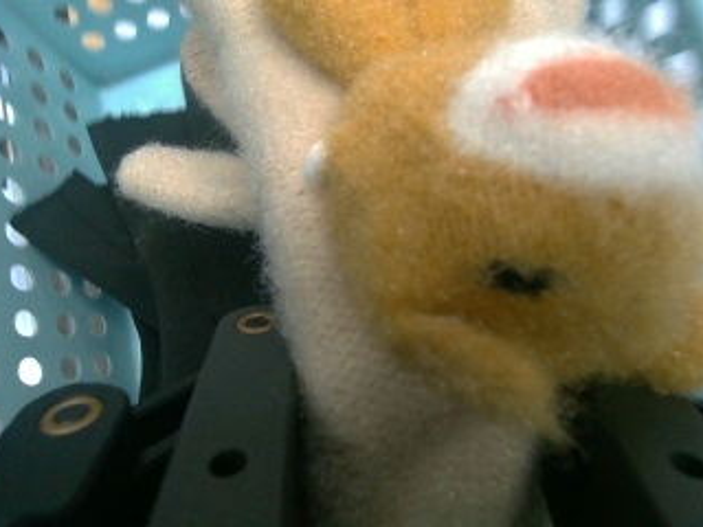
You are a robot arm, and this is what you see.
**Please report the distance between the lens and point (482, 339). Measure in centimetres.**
6 centimetres

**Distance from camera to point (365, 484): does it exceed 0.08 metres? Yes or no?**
No

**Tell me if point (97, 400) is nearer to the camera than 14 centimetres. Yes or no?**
Yes

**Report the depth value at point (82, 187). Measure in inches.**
7 inches

